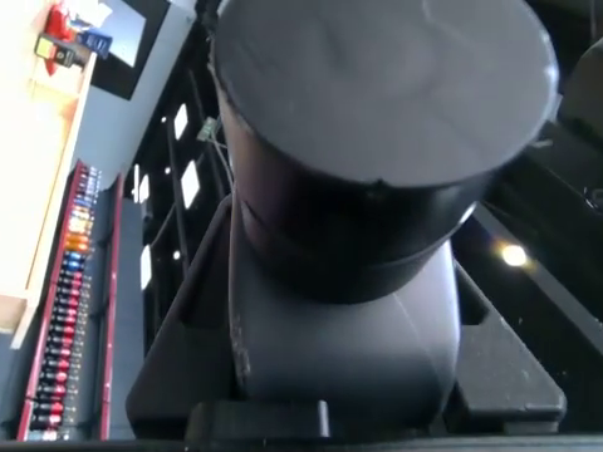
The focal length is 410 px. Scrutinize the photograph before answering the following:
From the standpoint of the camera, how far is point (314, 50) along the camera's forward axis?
47 millimetres

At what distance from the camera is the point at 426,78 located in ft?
0.155

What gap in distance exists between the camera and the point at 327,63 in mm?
46

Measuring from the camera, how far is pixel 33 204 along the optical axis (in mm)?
1099

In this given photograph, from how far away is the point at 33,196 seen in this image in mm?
1118

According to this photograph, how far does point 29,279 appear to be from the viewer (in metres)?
0.842

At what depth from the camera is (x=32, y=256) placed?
923 mm

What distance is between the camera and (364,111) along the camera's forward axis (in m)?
0.046
